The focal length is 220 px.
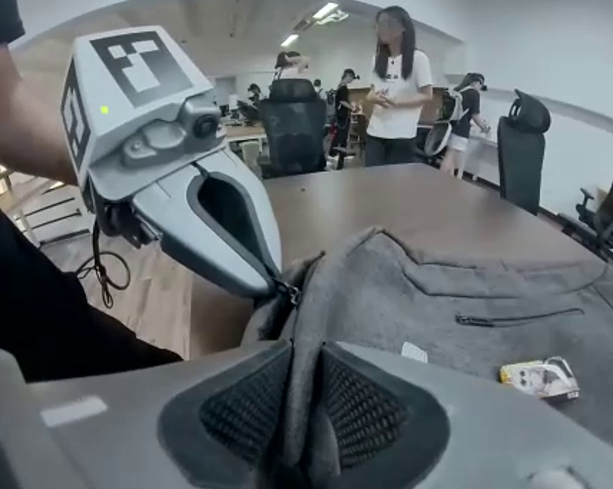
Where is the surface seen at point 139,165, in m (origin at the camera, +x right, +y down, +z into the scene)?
(-0.097, -0.045, 0.103)

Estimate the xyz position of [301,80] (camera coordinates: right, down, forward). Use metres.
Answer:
(-0.036, -1.145, 1.286)

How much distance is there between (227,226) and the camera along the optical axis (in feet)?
0.549

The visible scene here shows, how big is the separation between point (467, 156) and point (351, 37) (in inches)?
139.66

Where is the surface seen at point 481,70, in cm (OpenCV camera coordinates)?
(240.4, -235.1, 193.4)

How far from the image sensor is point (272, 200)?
1.576 feet

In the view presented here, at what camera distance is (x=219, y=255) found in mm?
128

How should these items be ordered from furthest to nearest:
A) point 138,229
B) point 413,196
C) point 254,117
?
point 254,117, point 413,196, point 138,229

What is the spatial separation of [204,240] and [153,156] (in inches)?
2.34

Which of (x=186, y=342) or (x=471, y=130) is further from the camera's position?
(x=471, y=130)

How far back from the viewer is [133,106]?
0.083 m

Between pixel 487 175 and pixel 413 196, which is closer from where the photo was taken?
pixel 413 196

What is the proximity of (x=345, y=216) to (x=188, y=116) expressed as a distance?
0.338 meters

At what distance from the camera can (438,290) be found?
0.197 m

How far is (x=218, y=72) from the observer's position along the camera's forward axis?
13.331ft

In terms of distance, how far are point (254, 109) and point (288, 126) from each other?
71.6 cm

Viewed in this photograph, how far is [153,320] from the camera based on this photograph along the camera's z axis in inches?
40.45

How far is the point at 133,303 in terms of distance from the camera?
1.109 m

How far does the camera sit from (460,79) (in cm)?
224.6

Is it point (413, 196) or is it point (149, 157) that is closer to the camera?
point (149, 157)

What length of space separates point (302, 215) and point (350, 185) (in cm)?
20.6

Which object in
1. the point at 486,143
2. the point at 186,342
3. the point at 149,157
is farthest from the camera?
the point at 486,143

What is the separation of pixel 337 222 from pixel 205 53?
6.030 meters
